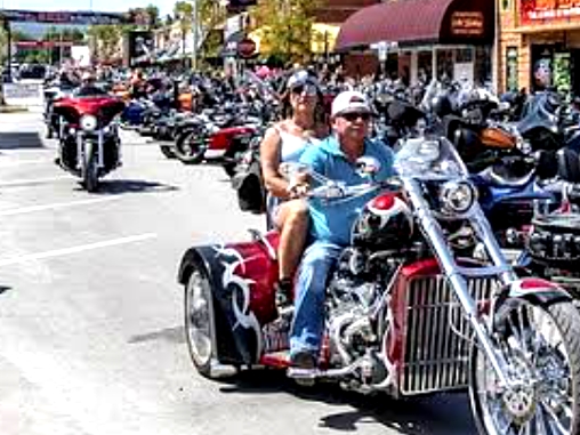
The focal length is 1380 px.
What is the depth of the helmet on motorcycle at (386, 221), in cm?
610.5
